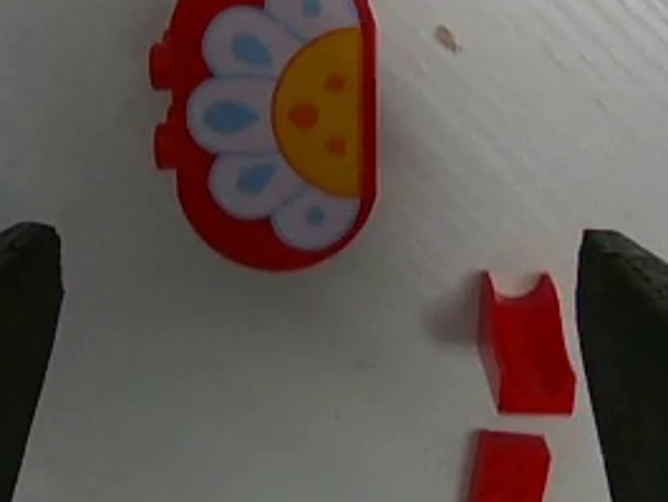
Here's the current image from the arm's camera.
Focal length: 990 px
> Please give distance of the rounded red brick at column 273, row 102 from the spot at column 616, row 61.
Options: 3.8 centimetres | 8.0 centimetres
8.0 centimetres
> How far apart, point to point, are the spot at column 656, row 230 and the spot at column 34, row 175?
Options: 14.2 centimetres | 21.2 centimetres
14.2 centimetres
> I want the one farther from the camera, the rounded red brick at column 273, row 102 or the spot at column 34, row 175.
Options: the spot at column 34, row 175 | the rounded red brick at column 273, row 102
the spot at column 34, row 175
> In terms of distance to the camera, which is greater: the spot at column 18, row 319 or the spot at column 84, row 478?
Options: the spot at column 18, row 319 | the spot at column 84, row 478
the spot at column 84, row 478
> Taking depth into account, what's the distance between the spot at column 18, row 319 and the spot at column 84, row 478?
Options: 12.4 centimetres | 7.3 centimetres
12.4 centimetres
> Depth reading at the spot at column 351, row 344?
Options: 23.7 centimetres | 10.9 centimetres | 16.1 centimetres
23.7 centimetres
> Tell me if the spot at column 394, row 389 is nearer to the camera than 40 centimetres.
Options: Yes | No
Yes
